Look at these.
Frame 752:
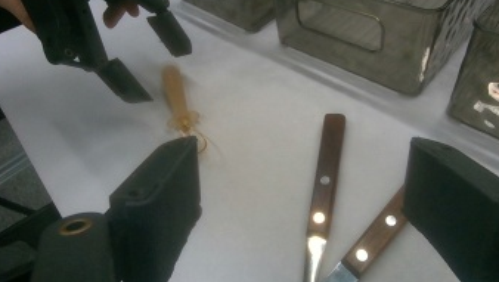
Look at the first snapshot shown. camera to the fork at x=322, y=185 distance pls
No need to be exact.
The depth of the fork at x=322, y=185 is 205 mm.

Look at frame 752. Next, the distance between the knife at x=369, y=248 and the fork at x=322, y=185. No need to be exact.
The vector from the knife at x=369, y=248 to the fork at x=322, y=185 has a length of 48 mm.

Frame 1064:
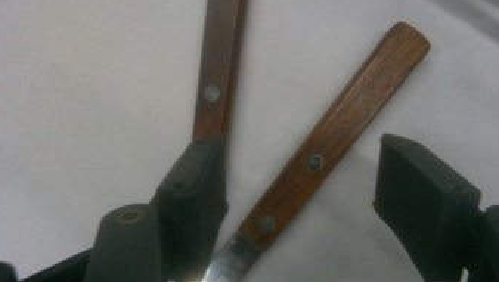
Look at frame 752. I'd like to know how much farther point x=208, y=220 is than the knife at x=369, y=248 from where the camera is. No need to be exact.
With the knife at x=369, y=248 set to zero depth, point x=208, y=220 sits at 41 mm.

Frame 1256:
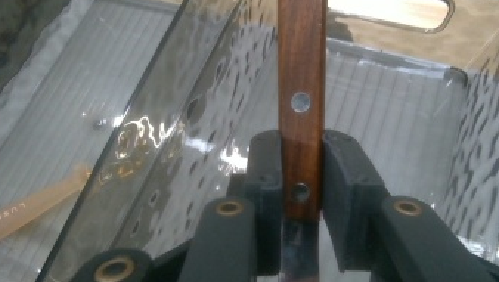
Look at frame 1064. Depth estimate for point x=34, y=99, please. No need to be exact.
The depth of point x=34, y=99 is 149 mm.

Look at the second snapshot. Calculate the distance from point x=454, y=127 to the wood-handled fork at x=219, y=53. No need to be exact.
Straight-line distance, point x=454, y=127 to the wood-handled fork at x=219, y=53: 94 mm.

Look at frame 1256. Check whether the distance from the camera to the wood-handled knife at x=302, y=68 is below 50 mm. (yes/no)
No.

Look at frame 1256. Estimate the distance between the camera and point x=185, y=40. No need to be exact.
The distance between the camera and point x=185, y=40 comes out to 198 mm.

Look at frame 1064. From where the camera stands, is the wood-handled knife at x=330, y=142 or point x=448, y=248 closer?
Of the wood-handled knife at x=330, y=142 and point x=448, y=248, nearest the camera position is point x=448, y=248.

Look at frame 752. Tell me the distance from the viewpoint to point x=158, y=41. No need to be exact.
The distance between the camera and point x=158, y=41 comes out to 373 mm.

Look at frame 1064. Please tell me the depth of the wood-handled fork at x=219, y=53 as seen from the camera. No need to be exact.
The z-distance from the camera to the wood-handled fork at x=219, y=53 is 125 mm.

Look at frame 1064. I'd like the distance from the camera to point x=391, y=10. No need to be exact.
The scene depth at point x=391, y=10 is 123 mm.

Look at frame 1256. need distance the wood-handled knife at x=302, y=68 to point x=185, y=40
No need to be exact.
The direct distance between the wood-handled knife at x=302, y=68 and point x=185, y=40 works out to 135 mm.

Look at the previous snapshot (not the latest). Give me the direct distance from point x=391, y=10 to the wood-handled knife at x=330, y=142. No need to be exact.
The 3D distance between point x=391, y=10 and the wood-handled knife at x=330, y=142 comes to 60 mm.

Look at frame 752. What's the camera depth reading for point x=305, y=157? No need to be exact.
The z-distance from the camera to point x=305, y=157 is 233 mm.

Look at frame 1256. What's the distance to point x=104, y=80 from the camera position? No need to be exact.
Point x=104, y=80 lies at roughly 277 mm from the camera.

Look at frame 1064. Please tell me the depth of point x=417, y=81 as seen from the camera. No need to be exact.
Looking through the camera, point x=417, y=81 is about 119 mm away.

